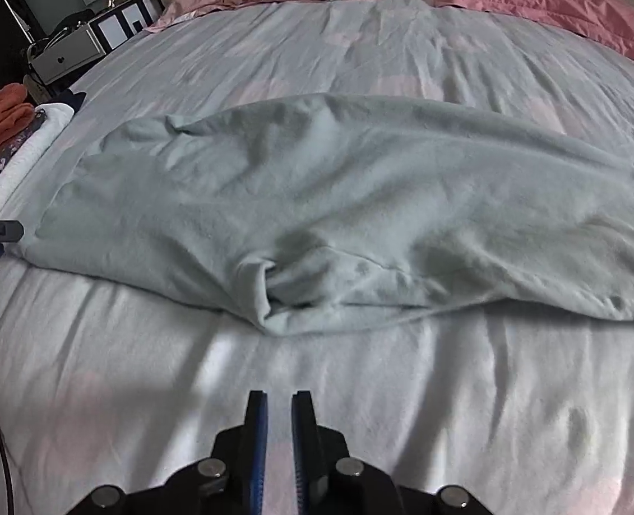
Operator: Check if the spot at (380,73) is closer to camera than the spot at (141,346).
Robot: no
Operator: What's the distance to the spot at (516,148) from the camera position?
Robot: 220 mm
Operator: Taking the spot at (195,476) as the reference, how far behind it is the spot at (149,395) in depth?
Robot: 82 mm
